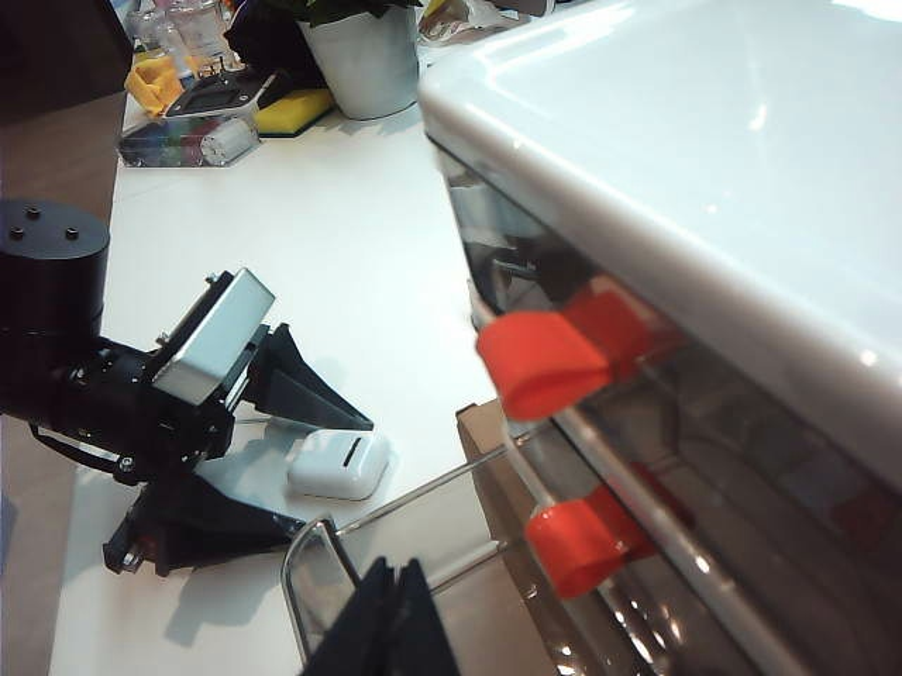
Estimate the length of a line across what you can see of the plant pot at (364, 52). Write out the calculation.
Physical size ≈ 13.0 cm
Edge pixels: (323, 73), (416, 57)
Apparent size = √((416 − 323)² + (73 − 57)²) = 94 px
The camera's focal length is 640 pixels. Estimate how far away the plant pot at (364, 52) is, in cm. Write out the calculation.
Distance from the camera = focal length × physical size / apparent size = 640 × 13.0 / 94 = 88.5 cm
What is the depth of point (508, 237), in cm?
10.9
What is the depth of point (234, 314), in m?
0.30
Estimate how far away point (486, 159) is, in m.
0.10
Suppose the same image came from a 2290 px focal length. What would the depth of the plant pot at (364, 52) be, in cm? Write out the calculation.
Distance from the camera = focal length × physical size / apparent size = 2290 × 13.0 / 94 = 316.7 cm
